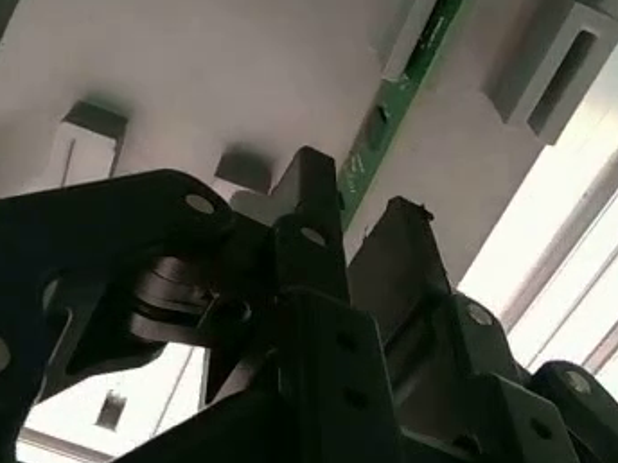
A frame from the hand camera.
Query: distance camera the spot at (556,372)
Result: 120 millimeters
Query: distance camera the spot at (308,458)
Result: 73 millimeters
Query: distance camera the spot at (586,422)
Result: 111 millimeters
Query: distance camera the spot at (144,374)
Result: 279 millimeters
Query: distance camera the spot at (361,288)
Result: 150 millimeters
